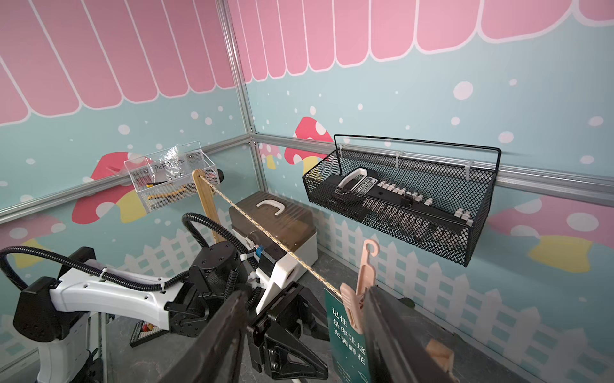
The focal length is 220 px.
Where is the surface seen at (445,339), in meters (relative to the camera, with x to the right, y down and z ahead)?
(0.371, 0.372, 0.554)

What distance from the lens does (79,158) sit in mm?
661

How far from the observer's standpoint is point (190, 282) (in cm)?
37.7

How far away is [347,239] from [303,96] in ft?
1.665

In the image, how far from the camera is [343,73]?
1.931 feet

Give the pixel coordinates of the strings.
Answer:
(261, 228)

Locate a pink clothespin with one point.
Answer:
(357,298)

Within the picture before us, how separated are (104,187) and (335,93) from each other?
2.591ft

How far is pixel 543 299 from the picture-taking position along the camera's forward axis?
1.417ft

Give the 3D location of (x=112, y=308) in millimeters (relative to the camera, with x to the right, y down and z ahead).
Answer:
(-323, 195, 364)

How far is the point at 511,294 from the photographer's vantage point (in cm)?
47.2

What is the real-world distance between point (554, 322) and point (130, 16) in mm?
1310

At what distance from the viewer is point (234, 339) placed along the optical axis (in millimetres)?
72

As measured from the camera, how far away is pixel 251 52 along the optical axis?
0.834m

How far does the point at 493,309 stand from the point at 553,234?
0.229 m

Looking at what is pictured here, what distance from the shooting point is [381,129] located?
22.08 inches

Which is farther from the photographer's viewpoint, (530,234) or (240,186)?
(240,186)

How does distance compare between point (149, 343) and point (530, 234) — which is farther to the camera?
point (149, 343)
